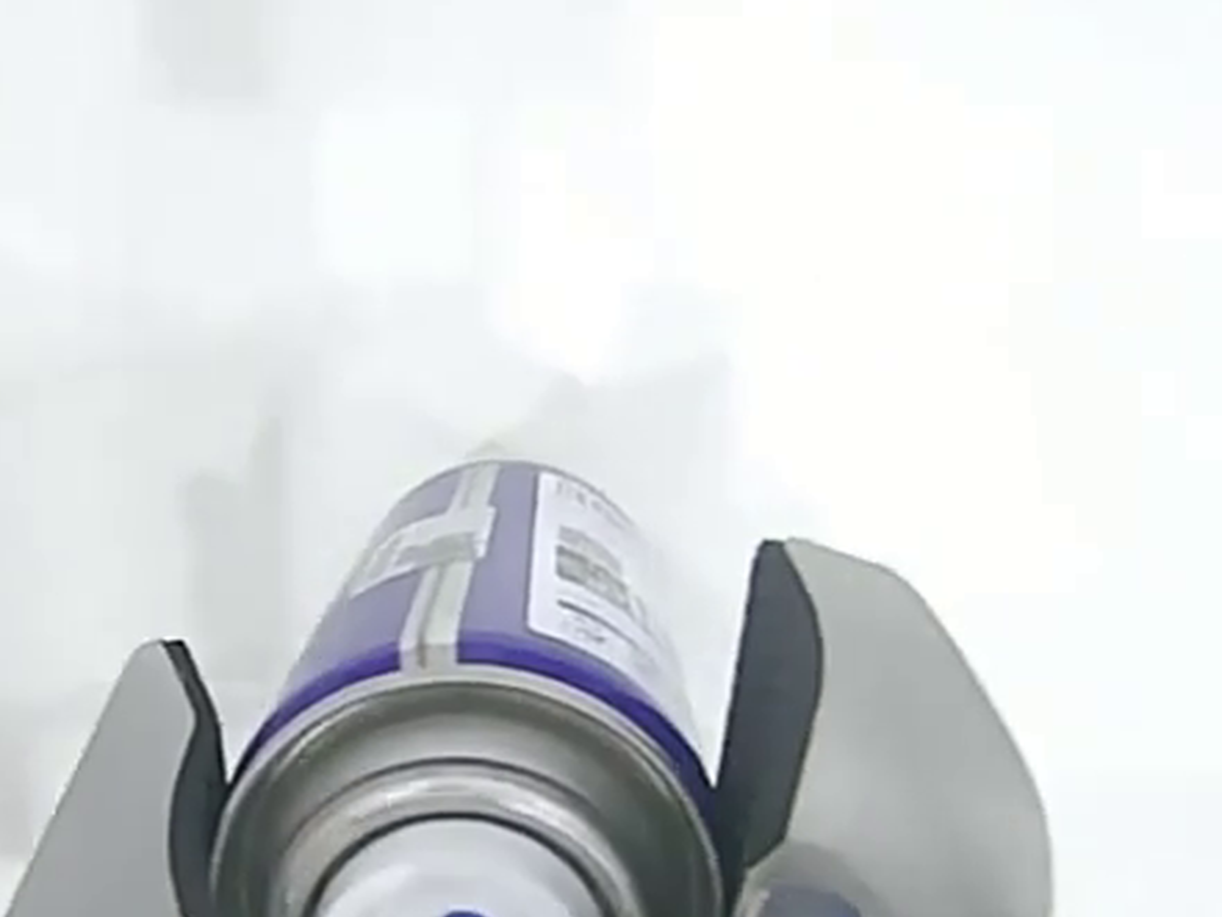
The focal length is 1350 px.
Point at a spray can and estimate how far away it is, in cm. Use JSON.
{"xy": [472, 893], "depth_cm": 9.0}
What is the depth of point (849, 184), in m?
0.191
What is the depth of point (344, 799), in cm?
9.8
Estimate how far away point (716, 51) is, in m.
0.187
